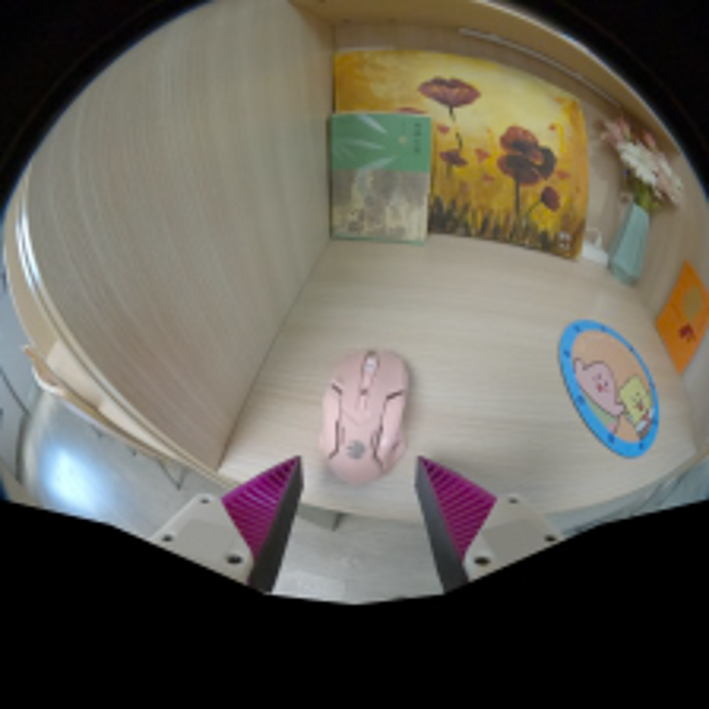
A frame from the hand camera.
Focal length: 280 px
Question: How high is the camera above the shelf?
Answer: 0.216 metres

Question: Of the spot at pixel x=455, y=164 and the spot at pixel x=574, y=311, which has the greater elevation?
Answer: the spot at pixel x=455, y=164

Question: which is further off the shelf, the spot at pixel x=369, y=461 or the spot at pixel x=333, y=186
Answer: the spot at pixel x=333, y=186

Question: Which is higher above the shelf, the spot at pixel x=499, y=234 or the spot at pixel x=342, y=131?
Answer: the spot at pixel x=342, y=131

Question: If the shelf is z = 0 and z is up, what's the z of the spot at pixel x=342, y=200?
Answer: 0.071 metres

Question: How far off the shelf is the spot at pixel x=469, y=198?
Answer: 0.079 metres

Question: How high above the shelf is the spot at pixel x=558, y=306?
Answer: 0.000 metres

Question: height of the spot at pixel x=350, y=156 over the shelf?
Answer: 0.150 metres

